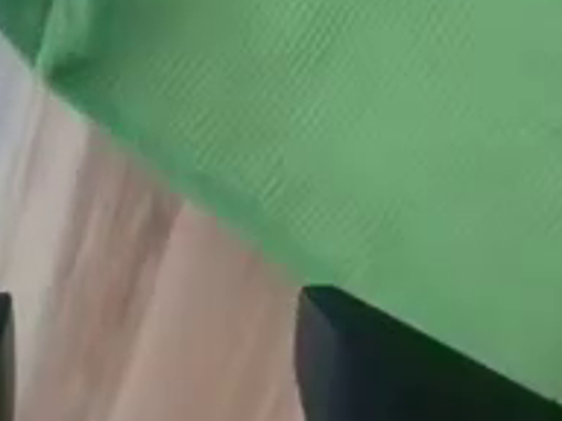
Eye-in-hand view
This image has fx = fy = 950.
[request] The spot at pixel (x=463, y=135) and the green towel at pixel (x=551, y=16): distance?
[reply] 24 millimeters
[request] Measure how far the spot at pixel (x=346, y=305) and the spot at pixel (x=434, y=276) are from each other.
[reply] 75 millimeters
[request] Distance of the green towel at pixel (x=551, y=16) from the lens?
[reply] 171 millimeters
